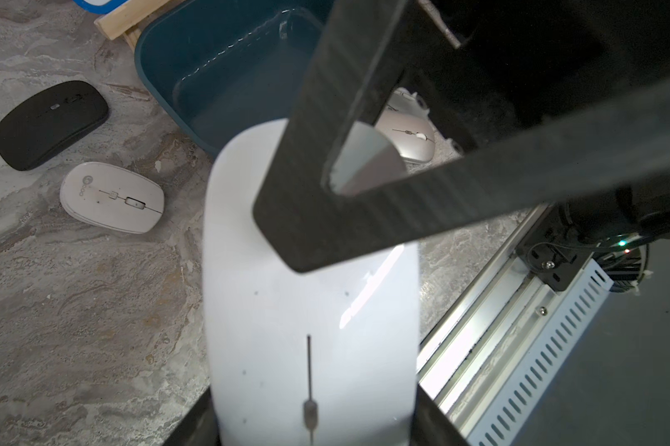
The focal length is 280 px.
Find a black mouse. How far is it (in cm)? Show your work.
Location: (65, 110)
Opposite edges: (32, 96), (66, 147)
Apparent size = sqrt((66 - 32)^2 + (147 - 96)^2) = 61 px
True size ≈ 6.0 cm
Distance = focal length * true size / apparent size = 280 * 6.0 / 61 = 27.5 cm
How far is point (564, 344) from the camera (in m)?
0.319
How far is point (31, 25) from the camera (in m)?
0.320
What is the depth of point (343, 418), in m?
0.066
